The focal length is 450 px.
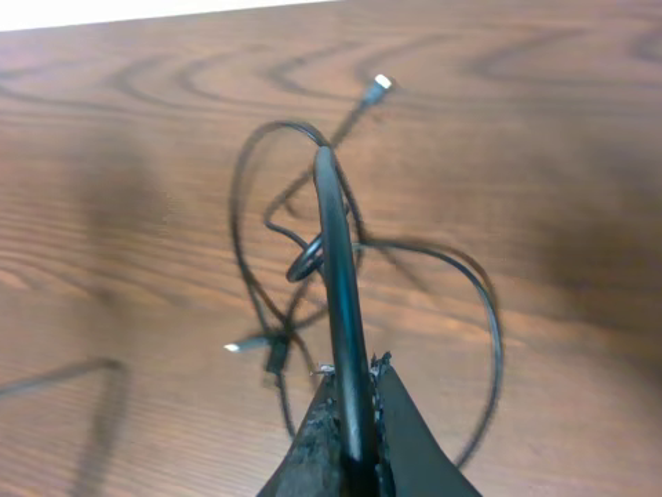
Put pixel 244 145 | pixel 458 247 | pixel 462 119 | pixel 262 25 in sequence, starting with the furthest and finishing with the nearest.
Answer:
pixel 262 25, pixel 244 145, pixel 462 119, pixel 458 247

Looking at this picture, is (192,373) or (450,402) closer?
(450,402)

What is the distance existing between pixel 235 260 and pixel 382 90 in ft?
0.683

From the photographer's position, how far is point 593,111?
0.358m

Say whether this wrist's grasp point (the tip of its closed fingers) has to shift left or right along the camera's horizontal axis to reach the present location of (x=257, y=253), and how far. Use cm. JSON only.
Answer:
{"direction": "left", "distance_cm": 6.6}

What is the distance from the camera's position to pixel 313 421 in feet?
0.253

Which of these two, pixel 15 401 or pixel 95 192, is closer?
pixel 15 401

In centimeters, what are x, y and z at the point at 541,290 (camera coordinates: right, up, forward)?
(15.2, -3.0, 31.7)

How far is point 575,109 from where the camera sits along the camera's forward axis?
1.189 feet

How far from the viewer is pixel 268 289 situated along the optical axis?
1.225 ft

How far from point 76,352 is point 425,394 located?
0.991ft

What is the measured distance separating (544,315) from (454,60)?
0.248 m

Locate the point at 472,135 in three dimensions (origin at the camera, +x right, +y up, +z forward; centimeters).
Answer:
(12.1, 9.6, 37.7)

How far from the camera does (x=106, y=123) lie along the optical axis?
499mm

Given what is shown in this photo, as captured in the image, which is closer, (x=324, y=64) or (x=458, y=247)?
(x=458, y=247)

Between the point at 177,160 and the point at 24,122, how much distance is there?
23.4 cm

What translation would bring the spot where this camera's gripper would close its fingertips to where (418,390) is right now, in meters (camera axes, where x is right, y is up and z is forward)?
(0.059, -0.065, 0.219)

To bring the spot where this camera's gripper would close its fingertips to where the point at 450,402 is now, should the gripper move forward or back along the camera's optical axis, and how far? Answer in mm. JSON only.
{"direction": "forward", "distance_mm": 211}

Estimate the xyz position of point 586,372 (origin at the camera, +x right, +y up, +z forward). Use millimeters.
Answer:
(171, -82, 290)

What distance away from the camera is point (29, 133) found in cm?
52.7

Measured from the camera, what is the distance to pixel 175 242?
41.5 cm

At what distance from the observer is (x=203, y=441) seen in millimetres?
340

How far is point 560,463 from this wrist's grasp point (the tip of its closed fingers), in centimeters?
25.1

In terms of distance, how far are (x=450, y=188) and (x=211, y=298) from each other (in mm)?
220

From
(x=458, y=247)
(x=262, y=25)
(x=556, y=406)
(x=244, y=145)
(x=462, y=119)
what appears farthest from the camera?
(x=262, y=25)

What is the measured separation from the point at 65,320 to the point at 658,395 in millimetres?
472

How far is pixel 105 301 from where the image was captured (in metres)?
0.411
